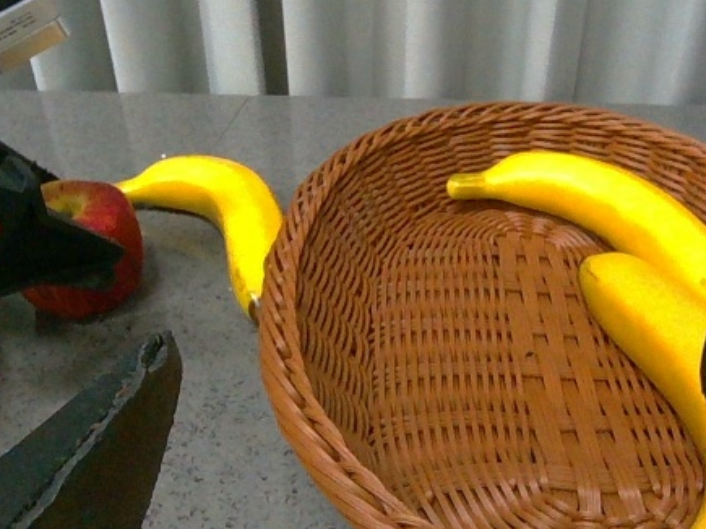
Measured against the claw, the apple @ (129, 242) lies left.
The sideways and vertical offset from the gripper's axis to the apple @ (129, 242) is 13.9 cm to the left and 12.5 cm down.
